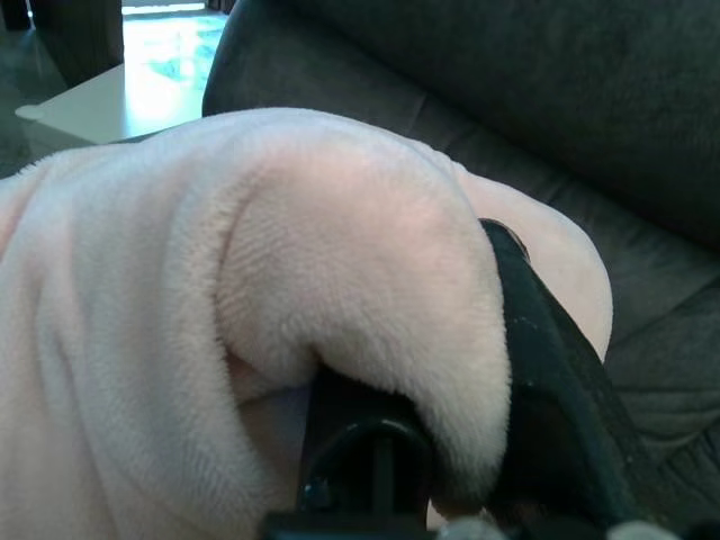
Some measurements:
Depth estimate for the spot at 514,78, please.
38.3 cm
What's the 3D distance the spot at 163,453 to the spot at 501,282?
5.5 cm
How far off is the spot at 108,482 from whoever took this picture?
7.3 cm
